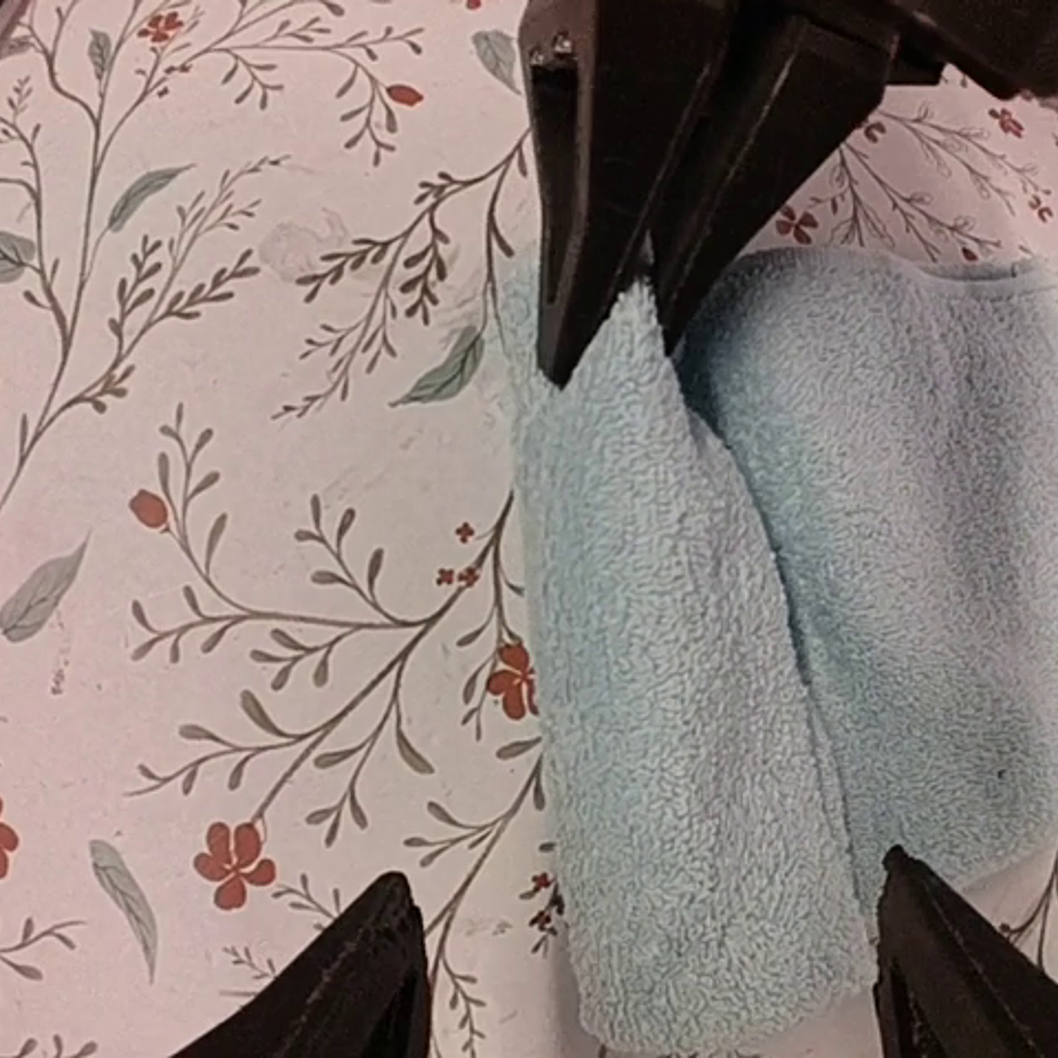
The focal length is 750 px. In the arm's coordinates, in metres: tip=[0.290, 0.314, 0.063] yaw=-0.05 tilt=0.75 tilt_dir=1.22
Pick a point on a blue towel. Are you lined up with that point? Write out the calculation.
Blue towel: at (867, 596)
Going straight down, the gripper lands at: (629, 890)
Gap right in the picture ~ 0.059 m
Gap up in the picture ~ 0.051 m
Picture right, in the arm's axes = (cos(yaw), sin(yaw)) = (cos(-0.05), sin(-0.05)) = (0.999, -0.050)
Picture up, in the arm's axes = (-sin(yaw), cos(yaw)) = (0.050, 0.999)
Move = gap right * picture right + gap up * picture up = 0.059 * (0.999, -0.050) + 0.051 * (0.050, 0.999) = (0.061, 0.048) m
Target = tip + move = (0.290, 0.314) + (0.061, 0.048) = (0.351, 0.362) m
Length of the move = sqrt(0.061**2 + 0.048**2) = 0.078 m
Lined up (within 0.02 m)? 0.078 >= 0.02, so no
